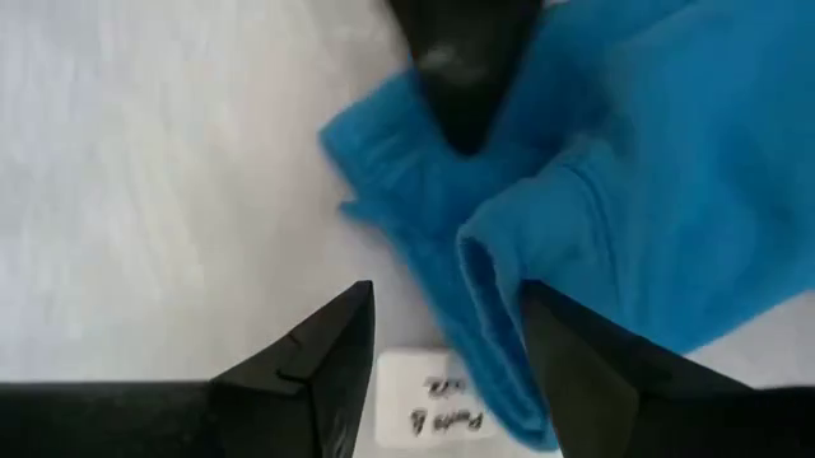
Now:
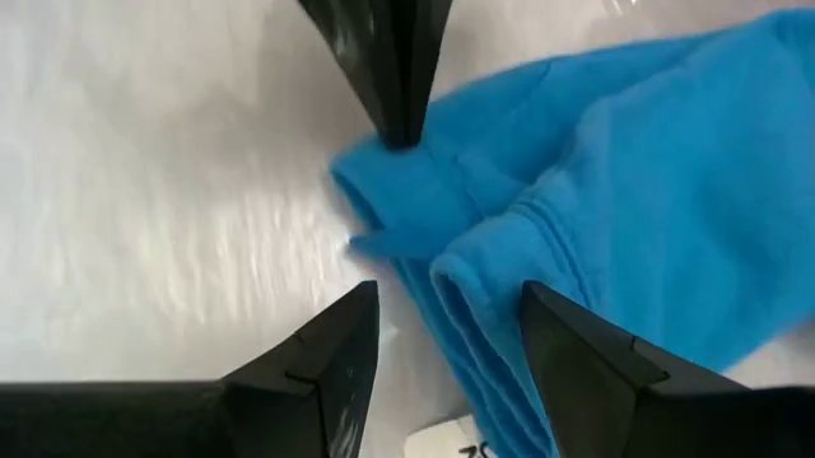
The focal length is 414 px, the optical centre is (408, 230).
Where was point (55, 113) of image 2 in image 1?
[47, 118]
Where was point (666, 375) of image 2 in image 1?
on the gripper
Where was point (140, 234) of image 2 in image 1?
[135, 218]
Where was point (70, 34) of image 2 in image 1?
[46, 40]
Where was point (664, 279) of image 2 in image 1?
[648, 206]
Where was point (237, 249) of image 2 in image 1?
[220, 222]
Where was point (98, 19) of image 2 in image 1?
[67, 20]
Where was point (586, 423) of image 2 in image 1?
on the gripper
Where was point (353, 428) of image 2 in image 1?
on the gripper
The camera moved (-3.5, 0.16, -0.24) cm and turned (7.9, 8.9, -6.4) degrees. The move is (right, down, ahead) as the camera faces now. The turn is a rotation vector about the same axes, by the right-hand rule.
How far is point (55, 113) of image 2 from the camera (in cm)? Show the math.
Match in image 1: (47, 118)
Lens distortion: small
Without the rotation = (47, 118) rotated by (-7.9, -8.9, 6.4) degrees = (-53, 116)
Disparity in x = -53 - 55 = -108 px
Pixels from centre = -53 - 408 = -461 px
Depth = (focal length × move right - pixels from centre × move ahead) / disparity = (414 × (-3.5) - (-461) × (-0.24)) / (-108) = (-1449 - 110.64) / (-108) = -1559.64 / (-108) = 14.4 cm
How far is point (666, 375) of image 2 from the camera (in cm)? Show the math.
Match in image 1: it moves with the camera, so can't triangulate
Estimated depth ≈ 6.1 cm
